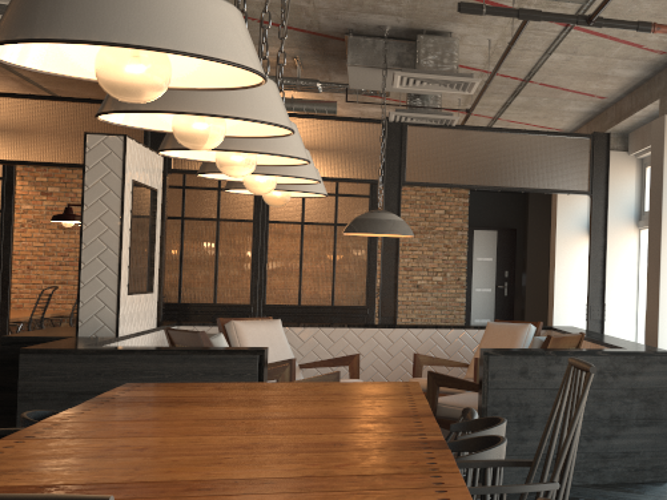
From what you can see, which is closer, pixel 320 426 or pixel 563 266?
pixel 320 426

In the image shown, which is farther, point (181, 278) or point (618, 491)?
point (181, 278)

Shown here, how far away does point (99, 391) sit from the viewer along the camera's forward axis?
6844mm

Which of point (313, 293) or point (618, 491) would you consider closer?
point (618, 491)

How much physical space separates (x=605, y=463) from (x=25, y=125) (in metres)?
6.39

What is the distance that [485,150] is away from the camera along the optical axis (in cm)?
1101

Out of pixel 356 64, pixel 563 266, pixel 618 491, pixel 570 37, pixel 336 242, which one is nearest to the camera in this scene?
pixel 618 491

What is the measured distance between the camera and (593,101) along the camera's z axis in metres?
11.3

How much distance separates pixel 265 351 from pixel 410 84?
9.27ft

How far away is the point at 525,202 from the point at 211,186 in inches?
271

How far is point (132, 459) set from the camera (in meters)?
3.12

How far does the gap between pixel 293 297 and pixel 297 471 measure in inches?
364

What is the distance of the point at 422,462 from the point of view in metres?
2.93

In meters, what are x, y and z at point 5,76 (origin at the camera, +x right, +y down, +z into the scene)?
(-2.95, -1.68, 12.76)

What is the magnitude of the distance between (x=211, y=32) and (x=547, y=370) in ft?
17.5

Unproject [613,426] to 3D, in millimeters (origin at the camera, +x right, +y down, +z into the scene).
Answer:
(1631, 1094, 6751)

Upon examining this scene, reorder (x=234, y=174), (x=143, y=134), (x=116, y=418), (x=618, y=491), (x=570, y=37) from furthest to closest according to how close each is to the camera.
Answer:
(x=143, y=134) → (x=570, y=37) → (x=618, y=491) → (x=116, y=418) → (x=234, y=174)

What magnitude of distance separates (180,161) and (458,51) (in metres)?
3.36

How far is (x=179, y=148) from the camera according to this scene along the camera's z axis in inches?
120

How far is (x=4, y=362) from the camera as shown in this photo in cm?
805

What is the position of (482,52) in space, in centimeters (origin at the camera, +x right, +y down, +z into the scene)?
(114, -161, 928)

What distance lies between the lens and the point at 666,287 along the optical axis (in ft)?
29.3

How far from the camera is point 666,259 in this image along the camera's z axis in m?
8.94
